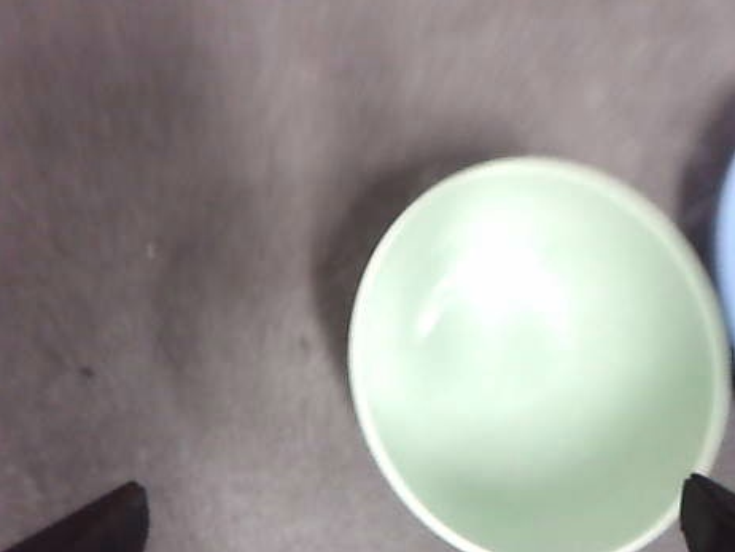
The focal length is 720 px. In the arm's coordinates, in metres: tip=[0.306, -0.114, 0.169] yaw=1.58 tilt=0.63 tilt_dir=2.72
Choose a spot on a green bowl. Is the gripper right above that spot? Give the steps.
Green bowl: at (536, 360)
Spot straight below the gripper: (305, 488)
Gap right in the picture ≈ 0.091 m
Gap up in the picture ≈ 0.049 m
Picture right, in the arm's axes = (cos(yaw), sin(yaw)) = (cos(1.58), sin(1.58)) = (-0.009, 1.000)
Picture up, in the arm's axes = (-sin(yaw), cos(yaw)) = (-1.000, -0.009)
Move = gap right × picture right + gap up × picture up = 0.091 × (-0.009, 1.000) + 0.049 × (-1.000, -0.009) = (-0.050, 0.091) m
Goal = tip + move = (0.306, -0.114) + (-0.050, 0.091) = (0.256, -0.023) m
Length of the move = √((-0.050)² + 0.091²) = 0.104 m
Lined up (within 0.02 m)? 0.104 ≥ 0.02, so no
